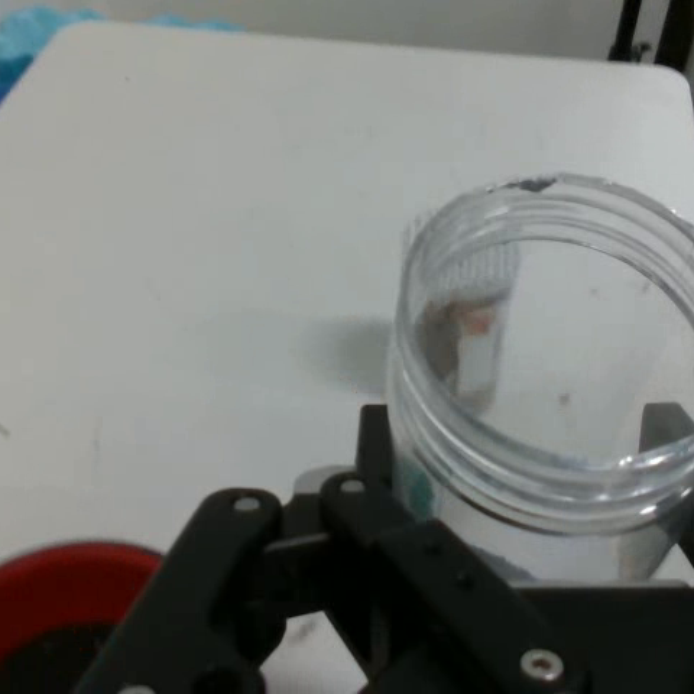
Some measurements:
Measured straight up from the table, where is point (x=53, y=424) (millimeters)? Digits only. 0
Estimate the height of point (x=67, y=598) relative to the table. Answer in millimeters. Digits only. 37
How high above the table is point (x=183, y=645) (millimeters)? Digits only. 331
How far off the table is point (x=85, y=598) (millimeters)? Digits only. 36
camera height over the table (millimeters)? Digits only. 434
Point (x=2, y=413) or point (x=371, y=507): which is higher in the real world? point (x=371, y=507)
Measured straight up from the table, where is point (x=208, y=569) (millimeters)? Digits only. 322
